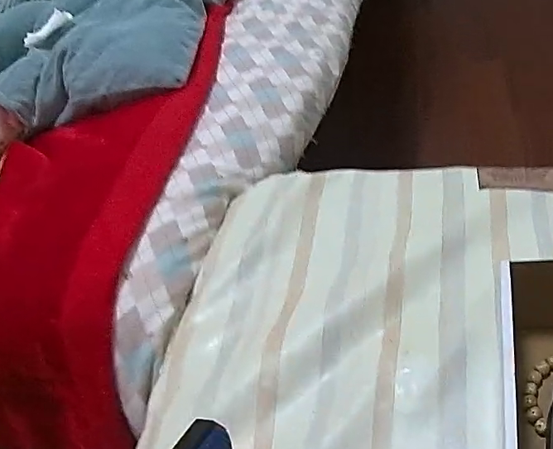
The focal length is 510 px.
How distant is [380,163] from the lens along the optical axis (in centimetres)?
120.9

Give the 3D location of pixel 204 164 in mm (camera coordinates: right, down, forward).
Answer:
(-76, -61, 520)

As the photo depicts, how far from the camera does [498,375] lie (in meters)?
0.29

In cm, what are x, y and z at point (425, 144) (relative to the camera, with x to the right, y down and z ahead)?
(36.1, -20.3, 121.3)

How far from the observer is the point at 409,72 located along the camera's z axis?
1.50 meters

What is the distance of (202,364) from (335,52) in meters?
0.54

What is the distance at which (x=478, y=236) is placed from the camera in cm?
37.1

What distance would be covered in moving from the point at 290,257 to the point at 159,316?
119 millimetres

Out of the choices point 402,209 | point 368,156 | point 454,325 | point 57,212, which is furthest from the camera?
point 368,156

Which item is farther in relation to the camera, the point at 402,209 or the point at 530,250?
the point at 402,209

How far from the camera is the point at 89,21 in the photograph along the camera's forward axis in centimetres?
70.6

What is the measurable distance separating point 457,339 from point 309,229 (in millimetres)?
166

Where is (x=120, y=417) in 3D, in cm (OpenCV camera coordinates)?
(-14.0, 15.4, 39.4)

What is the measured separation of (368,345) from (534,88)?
48.72 inches

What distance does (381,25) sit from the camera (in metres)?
1.81

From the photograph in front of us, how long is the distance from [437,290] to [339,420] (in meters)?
0.12

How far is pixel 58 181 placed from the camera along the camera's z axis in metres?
0.54

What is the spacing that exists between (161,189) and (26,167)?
249 millimetres

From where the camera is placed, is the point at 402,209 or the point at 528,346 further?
the point at 402,209

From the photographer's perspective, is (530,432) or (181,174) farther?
(181,174)

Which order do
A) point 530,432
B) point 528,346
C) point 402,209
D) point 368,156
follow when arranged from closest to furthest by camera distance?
1. point 530,432
2. point 528,346
3. point 402,209
4. point 368,156

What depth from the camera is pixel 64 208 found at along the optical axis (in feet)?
1.60

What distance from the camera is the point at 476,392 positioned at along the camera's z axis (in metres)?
0.29
